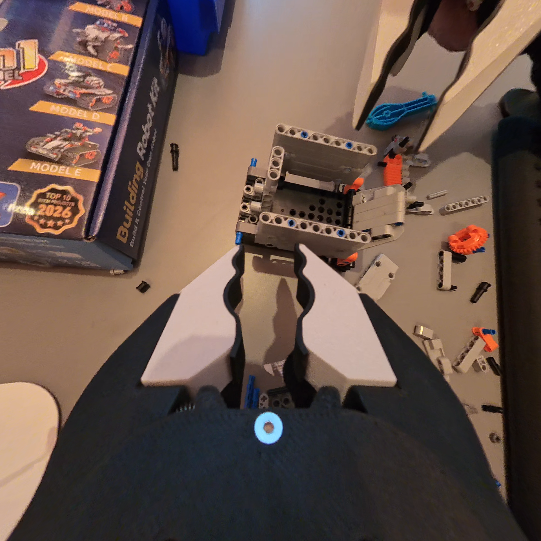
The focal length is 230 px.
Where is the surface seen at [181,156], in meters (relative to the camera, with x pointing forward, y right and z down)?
(0.217, -0.085, -0.109)

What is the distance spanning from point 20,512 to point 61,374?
0.273 feet

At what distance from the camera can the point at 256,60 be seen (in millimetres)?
251

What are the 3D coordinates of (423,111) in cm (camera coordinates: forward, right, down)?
(25.8, 17.4, -18.1)

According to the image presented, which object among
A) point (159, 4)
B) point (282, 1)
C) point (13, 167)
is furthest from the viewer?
point (282, 1)

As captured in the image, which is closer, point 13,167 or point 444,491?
point 444,491

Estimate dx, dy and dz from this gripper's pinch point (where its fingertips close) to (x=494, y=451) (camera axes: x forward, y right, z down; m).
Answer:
(0.045, 0.195, 0.173)

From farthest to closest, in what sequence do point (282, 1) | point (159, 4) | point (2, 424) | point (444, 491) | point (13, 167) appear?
1. point (282, 1)
2. point (159, 4)
3. point (2, 424)
4. point (13, 167)
5. point (444, 491)

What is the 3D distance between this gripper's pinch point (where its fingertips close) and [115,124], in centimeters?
13.4

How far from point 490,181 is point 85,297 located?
1.387ft

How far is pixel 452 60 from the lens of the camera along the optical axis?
0.945 ft

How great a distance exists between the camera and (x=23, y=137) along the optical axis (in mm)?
140

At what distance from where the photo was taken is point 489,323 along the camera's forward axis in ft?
0.73

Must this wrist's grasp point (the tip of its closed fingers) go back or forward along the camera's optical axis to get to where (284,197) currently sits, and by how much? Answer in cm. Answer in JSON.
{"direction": "forward", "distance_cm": 2.6}

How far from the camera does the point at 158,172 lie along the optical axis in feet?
0.69

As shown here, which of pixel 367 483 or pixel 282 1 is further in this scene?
pixel 282 1

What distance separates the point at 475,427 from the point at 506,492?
0.174 ft

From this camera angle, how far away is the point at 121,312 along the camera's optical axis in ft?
0.60

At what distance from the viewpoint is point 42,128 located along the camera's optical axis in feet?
0.47

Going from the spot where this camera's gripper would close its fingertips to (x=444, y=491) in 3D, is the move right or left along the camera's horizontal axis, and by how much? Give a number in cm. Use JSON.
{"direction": "right", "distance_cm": 3.1}

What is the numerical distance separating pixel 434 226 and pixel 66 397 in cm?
35.6

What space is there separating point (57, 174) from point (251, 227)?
122 millimetres

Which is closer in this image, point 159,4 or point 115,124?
point 115,124

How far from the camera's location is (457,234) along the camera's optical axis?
0.741 ft

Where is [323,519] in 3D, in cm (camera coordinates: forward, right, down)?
(3.8, 0.9, 4.2)

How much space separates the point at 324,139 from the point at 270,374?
18.1 centimetres

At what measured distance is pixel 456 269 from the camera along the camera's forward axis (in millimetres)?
229
